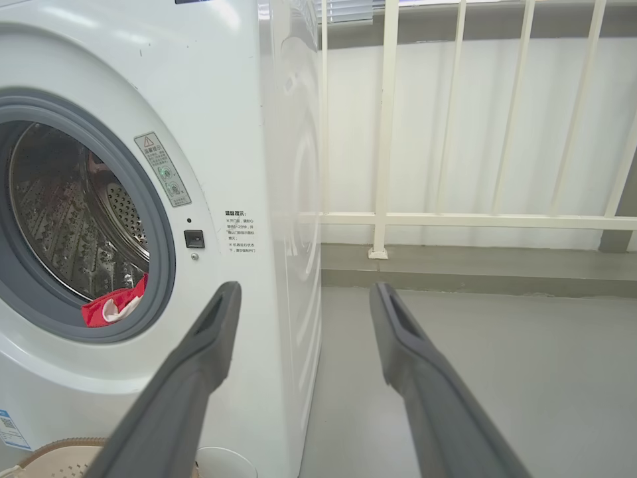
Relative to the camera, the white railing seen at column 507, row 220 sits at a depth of 125.6 cm.
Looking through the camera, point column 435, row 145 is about 127.9 cm away.
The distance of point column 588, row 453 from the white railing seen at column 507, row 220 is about 83.0 cm.
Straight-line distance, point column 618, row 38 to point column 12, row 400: 186.3 cm.
